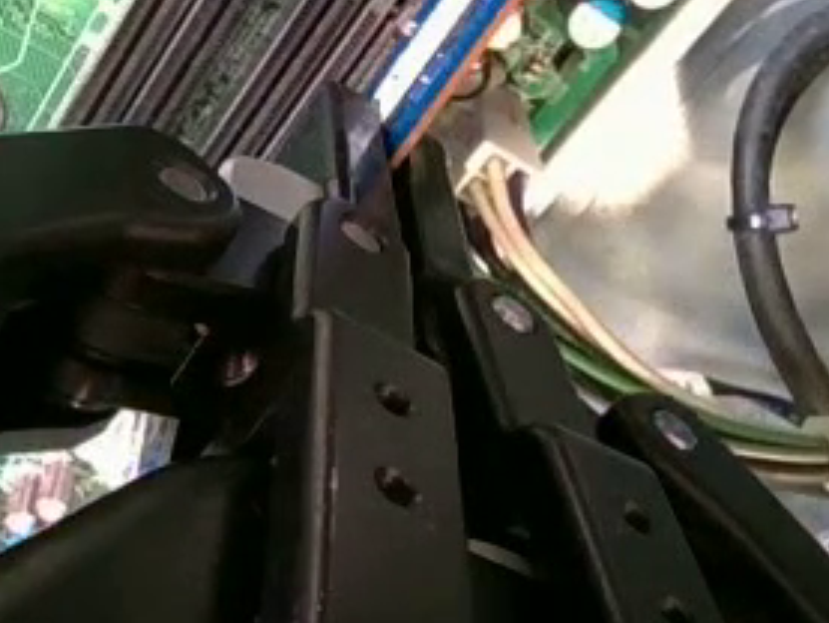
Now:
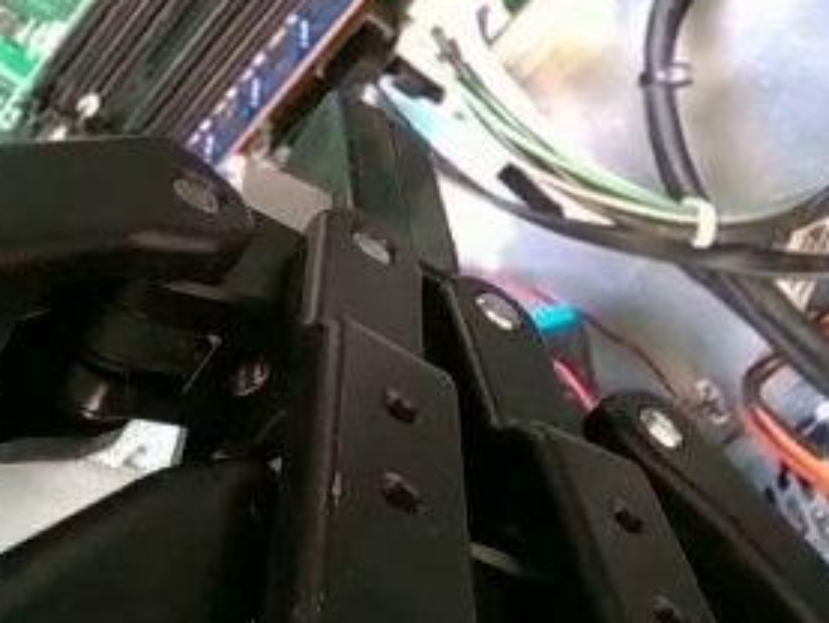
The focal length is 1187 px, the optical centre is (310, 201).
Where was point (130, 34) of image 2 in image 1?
hidden
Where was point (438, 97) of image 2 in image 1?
hidden
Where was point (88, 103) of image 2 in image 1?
hidden
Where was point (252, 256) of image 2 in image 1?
on the gripper
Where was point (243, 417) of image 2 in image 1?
on the gripper
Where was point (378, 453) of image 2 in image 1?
on the gripper
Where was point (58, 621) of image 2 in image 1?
on the gripper
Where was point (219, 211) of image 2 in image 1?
on the gripper
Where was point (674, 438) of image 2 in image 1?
on the gripper
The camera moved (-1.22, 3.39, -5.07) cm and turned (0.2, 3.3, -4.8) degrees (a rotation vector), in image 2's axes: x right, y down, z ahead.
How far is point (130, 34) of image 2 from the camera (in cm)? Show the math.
Same point in image 1: hidden, so can't triangulate
Depth ≈ 23.8 cm
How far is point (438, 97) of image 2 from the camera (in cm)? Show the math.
Same point in image 1: hidden, so can't triangulate
Depth ≈ 23.2 cm
